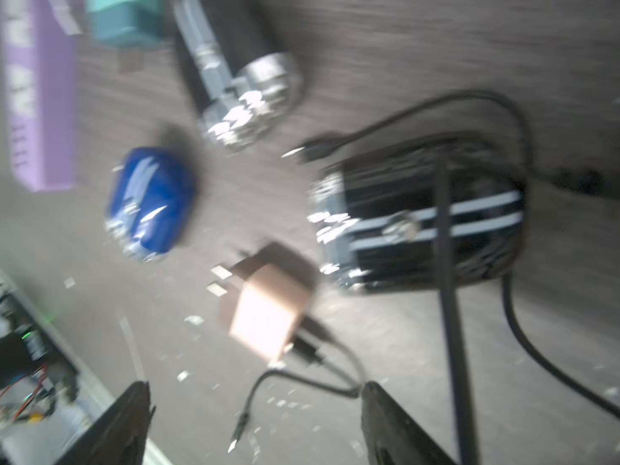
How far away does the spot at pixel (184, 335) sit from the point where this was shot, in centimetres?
22.5
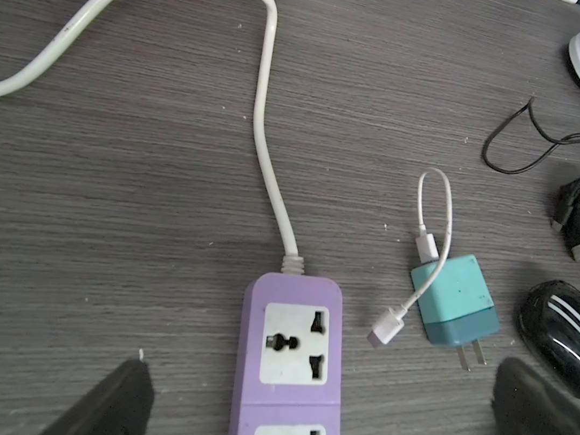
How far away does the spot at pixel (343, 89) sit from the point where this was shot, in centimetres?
27.3
